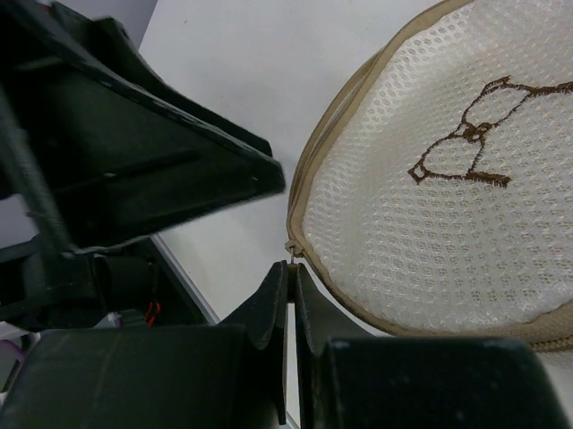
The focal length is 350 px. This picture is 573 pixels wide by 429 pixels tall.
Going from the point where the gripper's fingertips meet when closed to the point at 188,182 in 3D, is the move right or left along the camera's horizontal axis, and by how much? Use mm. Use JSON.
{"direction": "left", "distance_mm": 39}

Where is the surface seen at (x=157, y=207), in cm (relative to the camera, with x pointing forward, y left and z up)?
(13.3, 5.2, 0.5)

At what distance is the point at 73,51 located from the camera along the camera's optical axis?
0.110 metres

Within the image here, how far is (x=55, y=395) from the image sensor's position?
31mm

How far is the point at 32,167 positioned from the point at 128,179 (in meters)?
0.029

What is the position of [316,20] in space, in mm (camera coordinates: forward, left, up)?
(314, -20, 180)

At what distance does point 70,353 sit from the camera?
3.3 cm

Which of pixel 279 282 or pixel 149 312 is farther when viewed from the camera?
pixel 149 312

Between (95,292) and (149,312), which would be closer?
(95,292)

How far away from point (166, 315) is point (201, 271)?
0.074m

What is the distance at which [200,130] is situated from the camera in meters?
0.128

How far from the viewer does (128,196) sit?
0.130m

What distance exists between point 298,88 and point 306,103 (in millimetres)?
18

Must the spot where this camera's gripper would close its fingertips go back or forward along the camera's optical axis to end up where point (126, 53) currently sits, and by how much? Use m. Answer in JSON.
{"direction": "forward", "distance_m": 0.045}

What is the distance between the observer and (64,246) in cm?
11.9

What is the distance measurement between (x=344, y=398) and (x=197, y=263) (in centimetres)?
37.8

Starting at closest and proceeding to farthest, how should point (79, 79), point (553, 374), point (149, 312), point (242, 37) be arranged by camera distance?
1. point (79, 79)
2. point (553, 374)
3. point (242, 37)
4. point (149, 312)

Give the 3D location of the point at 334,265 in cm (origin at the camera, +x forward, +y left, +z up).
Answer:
(15.0, -1.7, -1.9)

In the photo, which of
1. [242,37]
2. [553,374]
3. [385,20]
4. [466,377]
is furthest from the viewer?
[242,37]

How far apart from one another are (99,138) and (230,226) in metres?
0.244

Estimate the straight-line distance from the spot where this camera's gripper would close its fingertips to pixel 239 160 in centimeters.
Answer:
4.7

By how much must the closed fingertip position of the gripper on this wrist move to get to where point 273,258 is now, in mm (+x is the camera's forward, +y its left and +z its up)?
(178, 17, -18)

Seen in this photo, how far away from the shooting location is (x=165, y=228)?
0.133 metres

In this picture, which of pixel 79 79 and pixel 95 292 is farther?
pixel 95 292

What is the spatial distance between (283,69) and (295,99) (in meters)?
0.036

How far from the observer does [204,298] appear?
15.03 inches

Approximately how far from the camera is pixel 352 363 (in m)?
0.033
